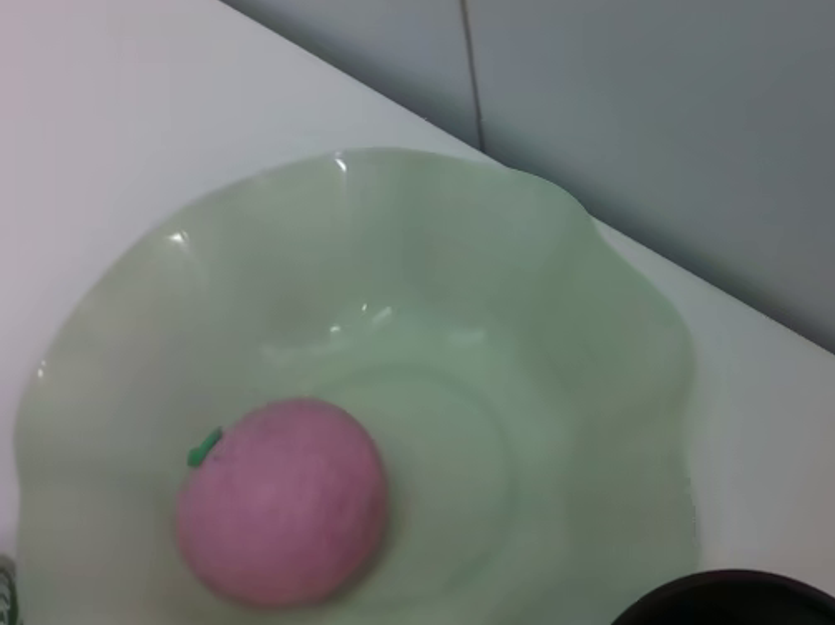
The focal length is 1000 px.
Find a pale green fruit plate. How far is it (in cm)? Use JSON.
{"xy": [437, 295], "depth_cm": 38.1}
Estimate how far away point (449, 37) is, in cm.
40.2
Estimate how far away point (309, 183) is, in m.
0.365
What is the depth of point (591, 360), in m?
0.355
